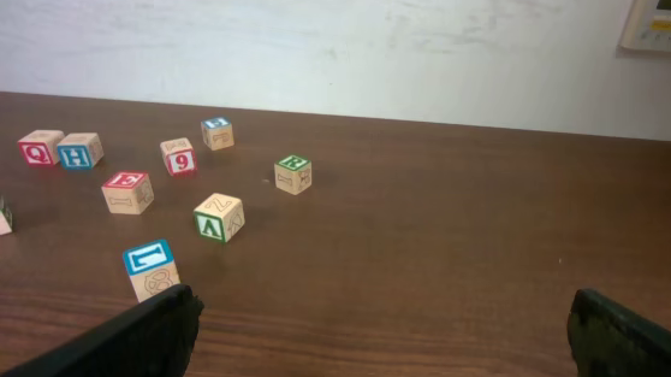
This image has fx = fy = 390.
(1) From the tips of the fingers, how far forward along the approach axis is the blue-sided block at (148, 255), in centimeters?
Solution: roughly 16.5cm
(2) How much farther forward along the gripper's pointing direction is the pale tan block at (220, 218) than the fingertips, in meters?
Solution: roughly 0.218m
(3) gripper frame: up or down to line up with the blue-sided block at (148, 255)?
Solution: down
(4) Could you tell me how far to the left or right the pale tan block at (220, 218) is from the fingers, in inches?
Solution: left by 5.6in
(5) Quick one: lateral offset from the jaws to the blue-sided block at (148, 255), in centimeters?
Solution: left by 17.7cm
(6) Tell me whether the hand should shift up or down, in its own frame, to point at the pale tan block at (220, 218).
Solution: down
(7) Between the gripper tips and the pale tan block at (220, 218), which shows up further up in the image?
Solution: the pale tan block at (220, 218)
